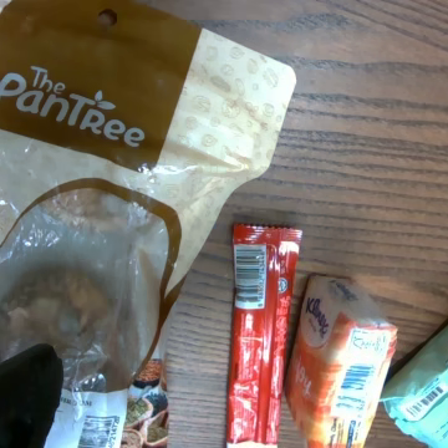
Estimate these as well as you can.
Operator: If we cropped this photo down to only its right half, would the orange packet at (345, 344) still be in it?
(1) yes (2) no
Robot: 1
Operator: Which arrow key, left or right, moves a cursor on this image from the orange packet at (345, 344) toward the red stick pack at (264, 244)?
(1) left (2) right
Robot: 1
